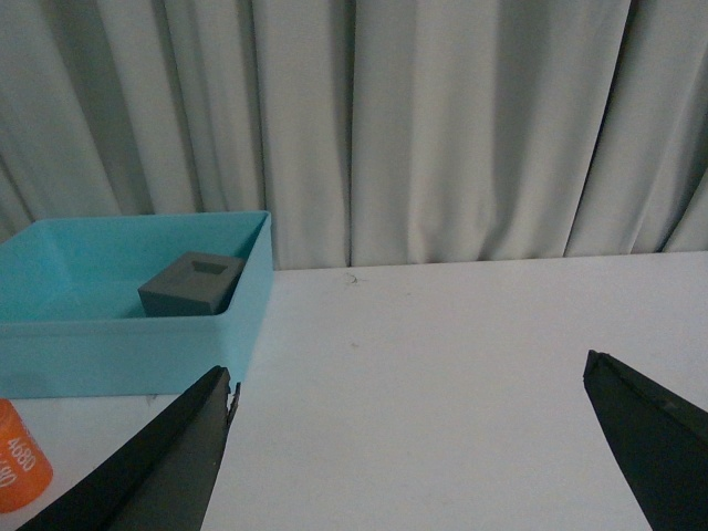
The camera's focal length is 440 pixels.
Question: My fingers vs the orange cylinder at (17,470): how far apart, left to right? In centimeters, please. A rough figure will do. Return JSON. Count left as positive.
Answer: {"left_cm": 27}

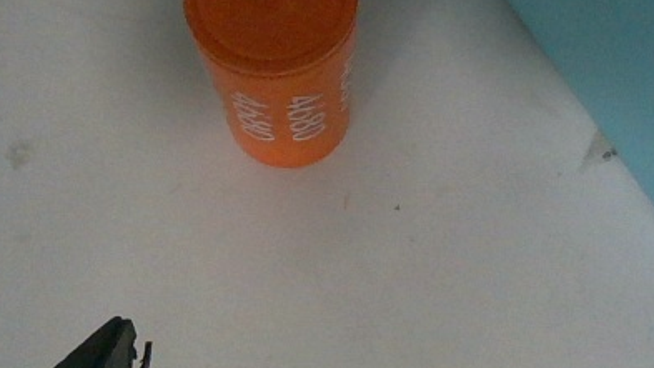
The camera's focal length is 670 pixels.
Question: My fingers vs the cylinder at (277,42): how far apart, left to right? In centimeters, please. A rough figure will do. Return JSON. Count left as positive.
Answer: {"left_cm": 2}

